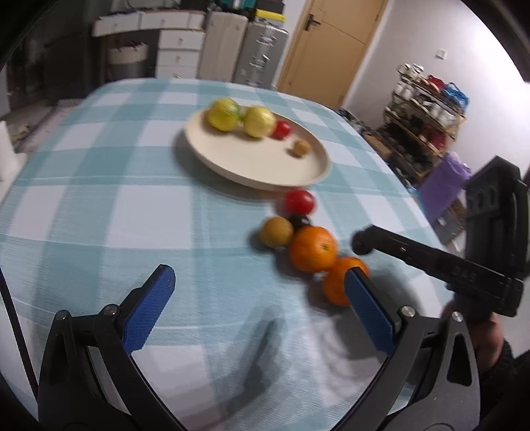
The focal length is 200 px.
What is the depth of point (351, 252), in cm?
22.5
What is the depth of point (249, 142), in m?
0.314
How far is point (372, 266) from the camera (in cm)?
21.8
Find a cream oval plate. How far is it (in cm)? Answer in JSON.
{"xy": [264, 163], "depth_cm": 28.6}
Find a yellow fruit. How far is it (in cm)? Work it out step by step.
Location: (260, 121)
Edge pixels: (243, 122), (276, 122)
Span in the image = 276 - 243 = 33 px
True span ≈ 5.1 cm
Distance from the camera = focal length * true span / span in the image = 200 * 5.1 / 33 = 30.9 cm
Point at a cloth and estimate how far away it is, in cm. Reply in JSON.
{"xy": [245, 347], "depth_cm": 13.0}
